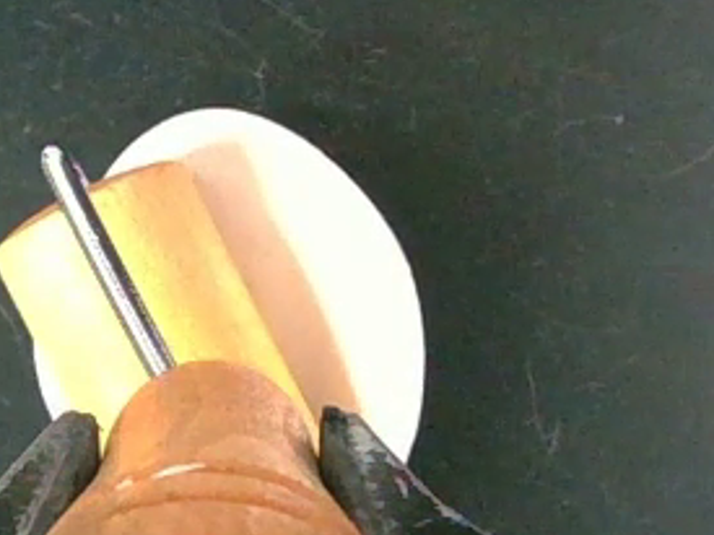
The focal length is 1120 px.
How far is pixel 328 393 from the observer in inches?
8.70

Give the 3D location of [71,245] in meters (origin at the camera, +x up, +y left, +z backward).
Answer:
(0.004, 0.050, -0.189)

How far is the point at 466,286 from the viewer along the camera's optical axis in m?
0.245

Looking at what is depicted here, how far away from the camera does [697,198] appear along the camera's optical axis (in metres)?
0.251

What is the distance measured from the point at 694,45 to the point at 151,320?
0.137m

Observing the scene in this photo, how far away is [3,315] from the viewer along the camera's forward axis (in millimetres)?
232

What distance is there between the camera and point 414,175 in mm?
243

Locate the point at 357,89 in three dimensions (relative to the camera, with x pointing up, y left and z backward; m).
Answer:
(0.038, 0.001, -0.241)

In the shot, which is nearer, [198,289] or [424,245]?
[198,289]

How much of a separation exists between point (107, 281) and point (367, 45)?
0.090m

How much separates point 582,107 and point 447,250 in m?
0.042

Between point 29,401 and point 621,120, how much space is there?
5.53 inches

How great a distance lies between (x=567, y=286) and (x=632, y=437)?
36 mm

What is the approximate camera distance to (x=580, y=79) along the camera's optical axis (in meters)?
0.247

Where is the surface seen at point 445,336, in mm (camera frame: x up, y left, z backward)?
(-15, -18, -244)

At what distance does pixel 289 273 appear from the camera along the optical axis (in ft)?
0.728

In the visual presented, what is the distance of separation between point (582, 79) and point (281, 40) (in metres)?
0.065

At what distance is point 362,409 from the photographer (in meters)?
0.221

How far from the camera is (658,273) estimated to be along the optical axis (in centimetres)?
25.0
